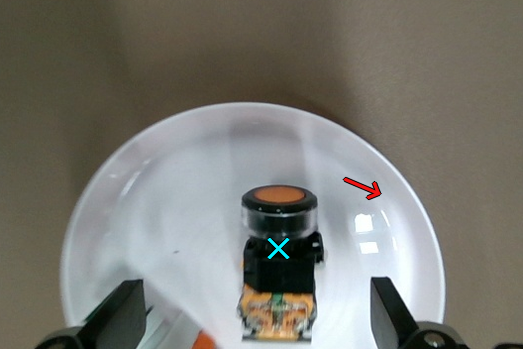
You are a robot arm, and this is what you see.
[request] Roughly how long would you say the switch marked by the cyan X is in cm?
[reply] Around 7.1 centimeters, longest side.
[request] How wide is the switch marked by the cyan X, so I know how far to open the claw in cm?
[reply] Close to 3.2 centimeters.
